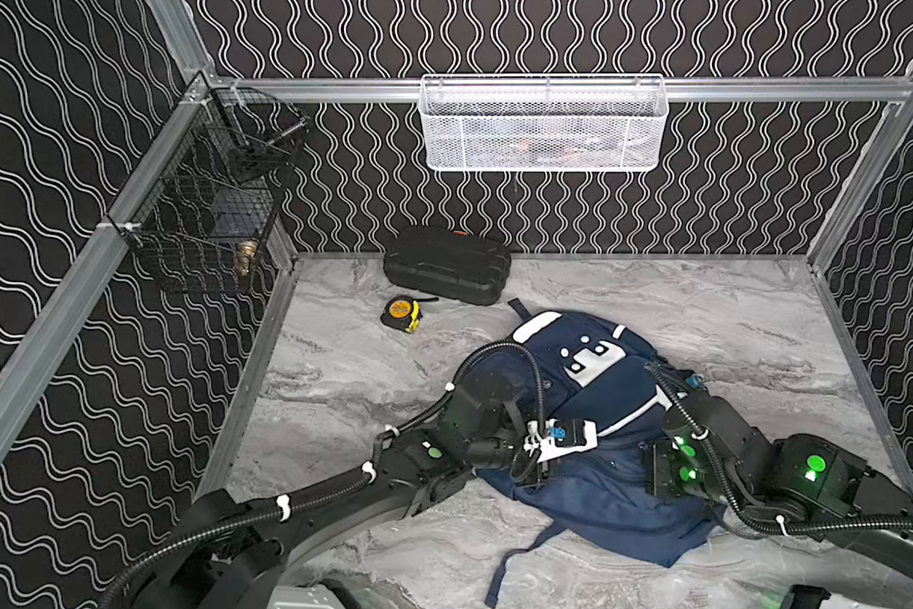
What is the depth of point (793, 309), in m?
1.15
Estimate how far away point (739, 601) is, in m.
0.81
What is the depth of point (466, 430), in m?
0.63
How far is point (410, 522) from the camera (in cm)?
87.1
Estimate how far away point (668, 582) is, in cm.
81.6
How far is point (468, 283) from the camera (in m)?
1.10
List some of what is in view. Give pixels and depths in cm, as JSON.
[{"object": "black zippered case", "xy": [473, 267], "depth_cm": 112.6}, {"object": "yellow black tape measure", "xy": [404, 313], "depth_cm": 108.9}]
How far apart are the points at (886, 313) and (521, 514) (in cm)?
75.9
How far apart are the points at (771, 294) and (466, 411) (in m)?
0.81
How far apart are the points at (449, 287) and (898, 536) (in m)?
0.83
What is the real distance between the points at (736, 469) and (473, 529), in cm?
48.2
